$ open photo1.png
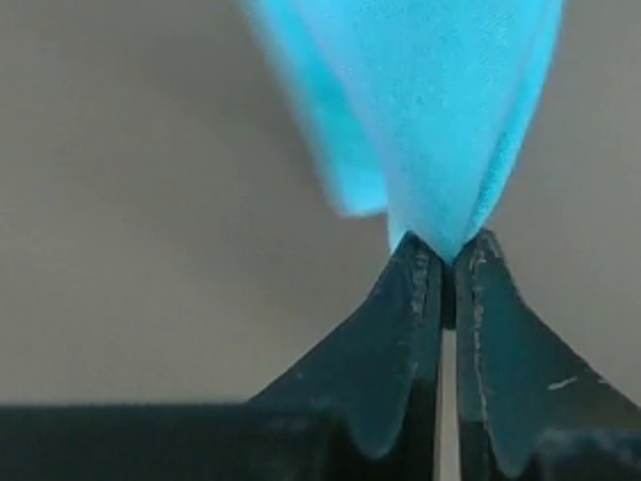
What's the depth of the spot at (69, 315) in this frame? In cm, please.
31.1
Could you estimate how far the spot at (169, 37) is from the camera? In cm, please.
24.8
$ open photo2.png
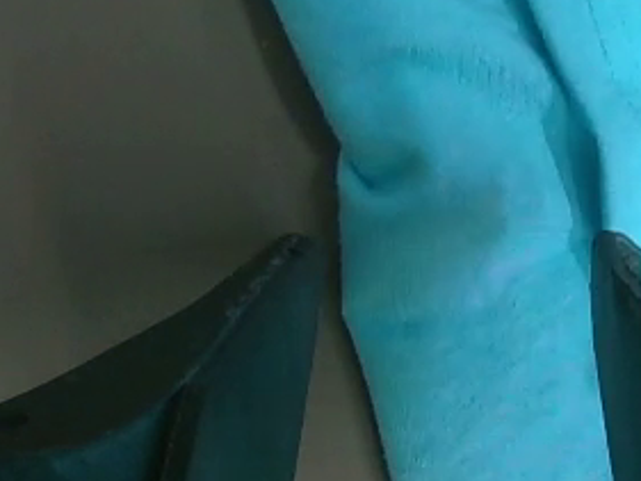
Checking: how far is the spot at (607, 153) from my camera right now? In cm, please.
15.1
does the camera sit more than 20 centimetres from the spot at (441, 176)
no
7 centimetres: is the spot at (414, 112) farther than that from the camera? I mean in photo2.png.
yes
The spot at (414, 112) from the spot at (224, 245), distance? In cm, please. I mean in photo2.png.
3.7
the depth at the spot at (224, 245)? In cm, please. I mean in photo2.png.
14.9
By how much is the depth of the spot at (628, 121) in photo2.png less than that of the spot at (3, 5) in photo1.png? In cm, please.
10.8
